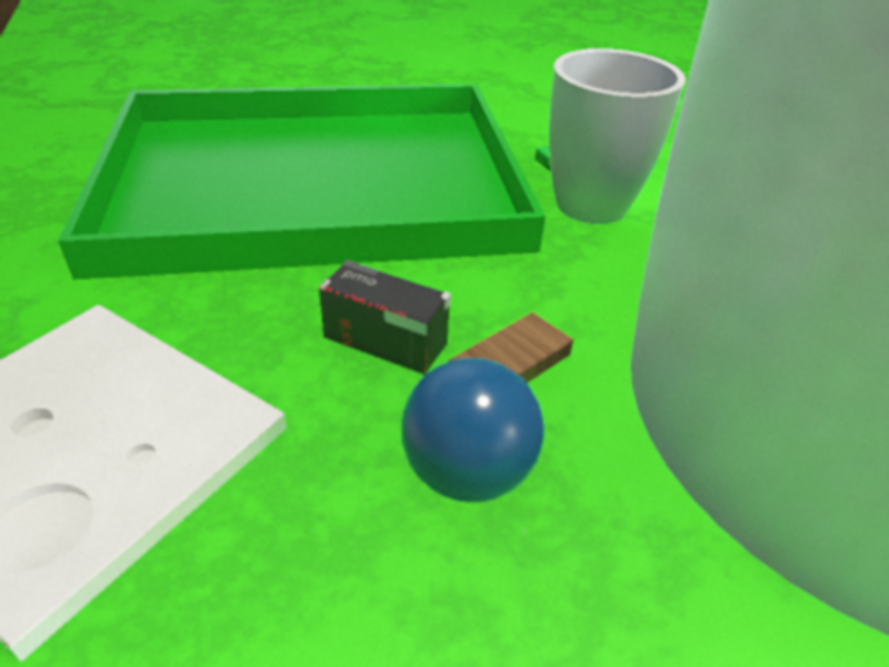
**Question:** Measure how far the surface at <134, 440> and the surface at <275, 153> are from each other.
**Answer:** Roughly 10 inches.

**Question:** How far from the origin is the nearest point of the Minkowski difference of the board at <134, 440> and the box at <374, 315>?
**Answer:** Roughly 2 inches.

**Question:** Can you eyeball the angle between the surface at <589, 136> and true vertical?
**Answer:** Roughly 4 deg.

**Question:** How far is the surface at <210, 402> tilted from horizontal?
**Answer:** Roughly 0 deg.

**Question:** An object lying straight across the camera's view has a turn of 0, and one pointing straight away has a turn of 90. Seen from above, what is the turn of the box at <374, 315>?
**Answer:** Roughly 26 deg.

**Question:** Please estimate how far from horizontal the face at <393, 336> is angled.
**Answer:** Roughly 90 deg.

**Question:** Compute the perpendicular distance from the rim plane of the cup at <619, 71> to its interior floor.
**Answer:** Roughly 3 inches.

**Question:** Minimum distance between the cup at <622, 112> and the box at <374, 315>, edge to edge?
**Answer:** Roughly 5 inches.

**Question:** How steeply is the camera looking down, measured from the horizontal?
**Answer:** Roughly 41 deg.

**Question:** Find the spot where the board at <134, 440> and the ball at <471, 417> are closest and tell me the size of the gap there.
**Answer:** Roughly 2 inches.

